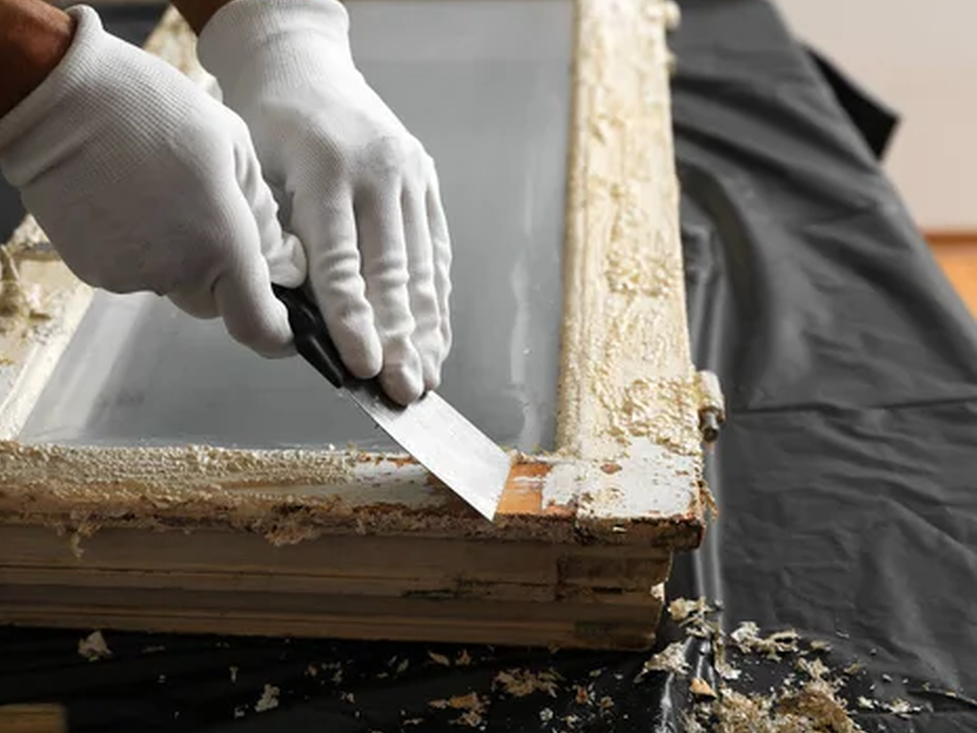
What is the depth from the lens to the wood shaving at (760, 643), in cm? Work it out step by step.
Edges: (730, 636), (800, 649)
Actual size across the view ≈ 5.1 cm
Apparent size = √((800 - 730)² + (649 - 636)²) = 71 px
Focal length ≈ 1340 px
Depth = focal length × actual size / apparent size = 1340 × 5.1 / 71 = 96.3 cm
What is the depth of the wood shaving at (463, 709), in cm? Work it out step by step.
Edges: (429, 702), (486, 713)
Actual size across the view ≈ 4.0 cm
Apparent size = √((486 - 429)² + (713 - 702)²) = 58 px
Depth = focal length × actual size / apparent size = 1340 × 4.0 / 58 = 92.4 cm
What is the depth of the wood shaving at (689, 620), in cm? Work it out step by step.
Edges: (666, 613), (717, 613)
Actual size across the view ≈ 3.8 cm
Apparent size = 717 - 666 = 51 px
Depth = focal length × actual size / apparent size = 1340 × 3.8 / 51 = 99.8 cm
